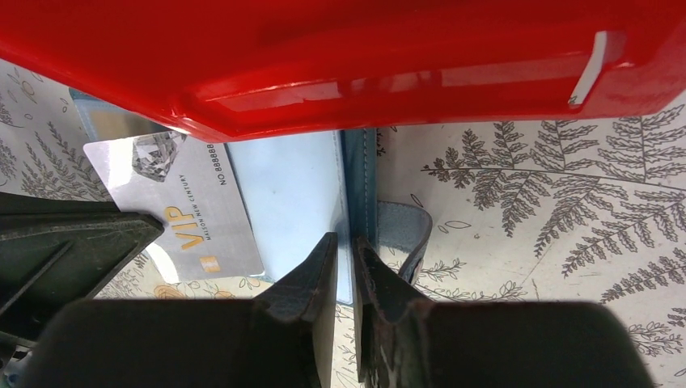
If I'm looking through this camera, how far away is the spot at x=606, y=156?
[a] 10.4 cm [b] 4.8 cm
a
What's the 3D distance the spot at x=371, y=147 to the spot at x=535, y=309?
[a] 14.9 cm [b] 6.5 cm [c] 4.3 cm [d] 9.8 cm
d
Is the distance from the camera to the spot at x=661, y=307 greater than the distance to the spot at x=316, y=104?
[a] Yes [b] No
a
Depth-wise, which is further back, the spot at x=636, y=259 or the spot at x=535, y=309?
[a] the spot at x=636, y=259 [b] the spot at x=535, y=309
a
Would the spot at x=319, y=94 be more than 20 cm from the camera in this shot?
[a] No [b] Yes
a
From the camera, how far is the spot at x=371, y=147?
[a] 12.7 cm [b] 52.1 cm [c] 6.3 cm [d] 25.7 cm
a
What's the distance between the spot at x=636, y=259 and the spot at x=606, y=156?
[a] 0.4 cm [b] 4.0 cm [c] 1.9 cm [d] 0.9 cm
b
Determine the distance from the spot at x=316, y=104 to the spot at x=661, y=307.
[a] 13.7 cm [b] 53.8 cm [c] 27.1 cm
a
